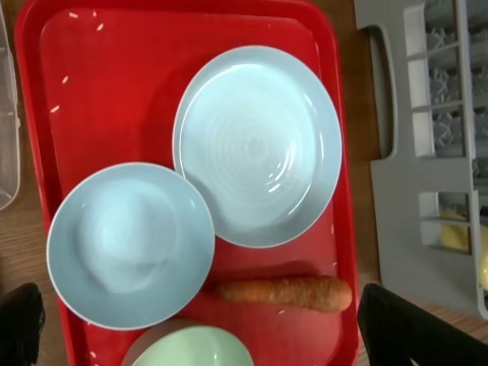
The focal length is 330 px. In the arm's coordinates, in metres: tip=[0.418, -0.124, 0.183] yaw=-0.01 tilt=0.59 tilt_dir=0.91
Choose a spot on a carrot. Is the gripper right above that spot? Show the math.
Carrot: at (321, 294)
Spot straight below the gripper: (114, 223)
Error right in the image ≈ 0.195 m
Error up in the image ≈ -0.073 m
Image right, in the arm's axes = (cos(yaw), sin(yaw)) = (cos(-0.01), sin(-0.01)) = (1.000, -0.010)
Image up, in the arm's axes = (-sin(yaw), cos(yaw)) = (0.010, 1.000)
Move = error right × image right + error up × image up = 0.195 × (1.000, -0.010) + (-0.073) × (0.010, 1.000) = (0.194, -0.075) m
Goal = tip + move = (0.418, -0.124) + (0.194, -0.075) = (0.612, -0.199) m
Distance to move = √(0.194² + (-0.075)²) = 0.208 m
Lined up (within 0.02 m)? 0.208 ≥ 0.02, so no
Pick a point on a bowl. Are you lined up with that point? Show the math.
Bowl: at (132, 235)
Spot straight below the gripper: (114, 223)
Error right in the image ≈ 0.015 m
Error up in the image ≈ -0.011 m
Image right, in the arm's axes = (cos(yaw), sin(yaw)) = (cos(-0.01), sin(-0.01)) = (1.000, -0.010)
Image up, in the arm's axes = (-sin(yaw), cos(yaw)) = (0.010, 1.000)
Move = error right × image right + error up × image up = 0.015 × (1.000, -0.010) + (-0.011) × (0.010, 1.000) = (0.015, -0.011) m
Goal = tip + move = (0.418, -0.124) + (0.015, -0.011) = (0.433, -0.135) m
Distance to move = √(0.015² + (-0.011)²) = 0.019 m
Lined up (within 0.02 m)? 0.019 < 0.02, so yes
